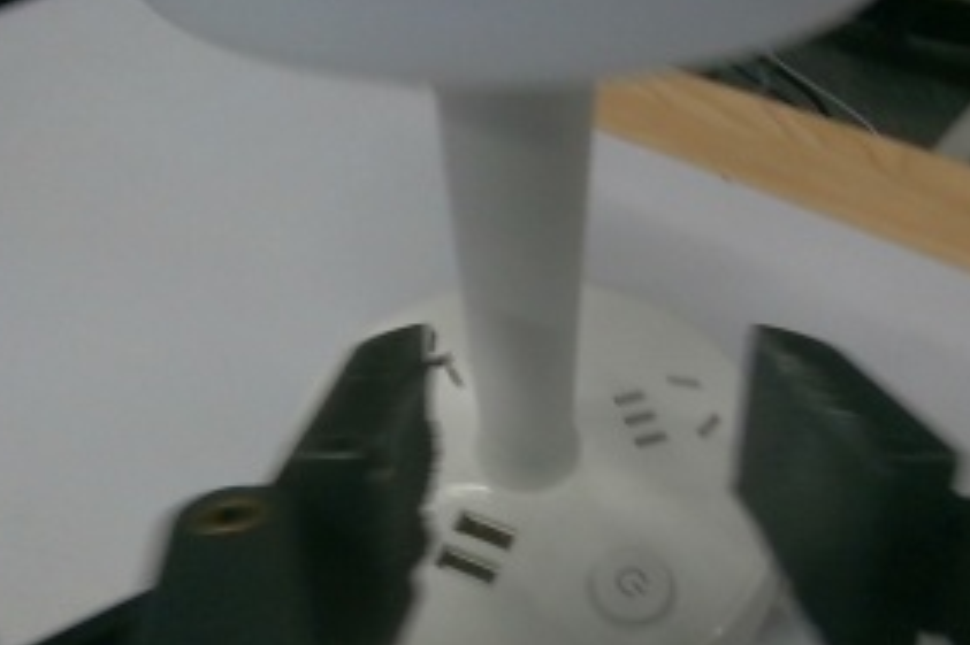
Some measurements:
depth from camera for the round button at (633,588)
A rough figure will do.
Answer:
0.15 metres
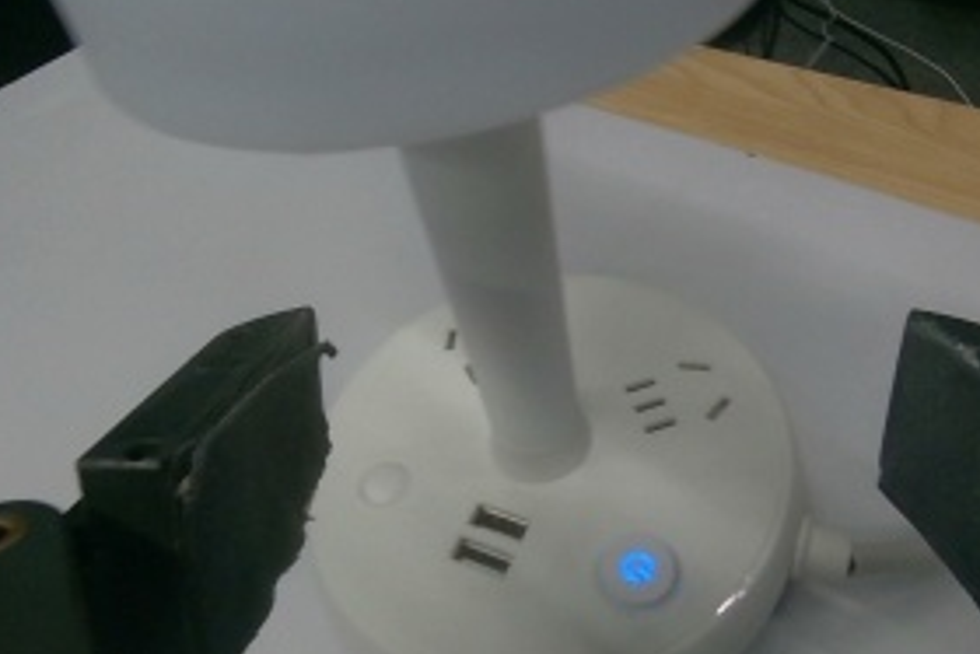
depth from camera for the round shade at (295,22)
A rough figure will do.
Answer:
0.07 metres
